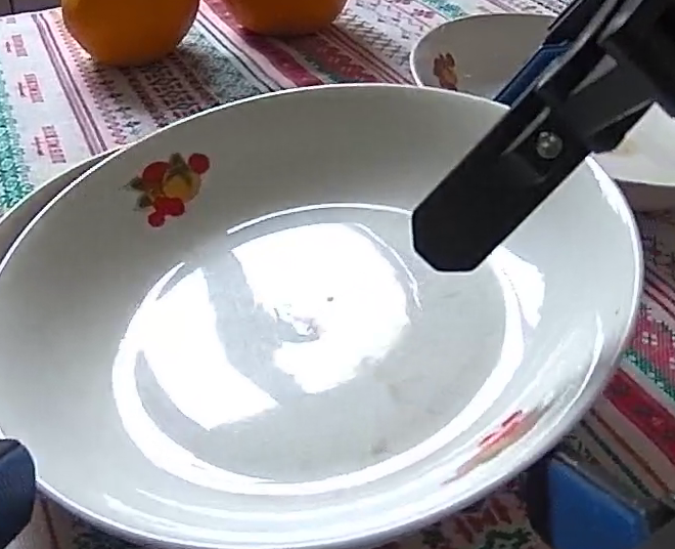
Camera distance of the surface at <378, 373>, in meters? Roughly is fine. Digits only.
0.20
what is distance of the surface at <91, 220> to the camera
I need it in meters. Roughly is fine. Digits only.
0.22
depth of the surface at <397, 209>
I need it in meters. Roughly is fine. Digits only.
0.24
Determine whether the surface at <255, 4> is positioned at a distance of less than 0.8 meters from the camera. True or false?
true
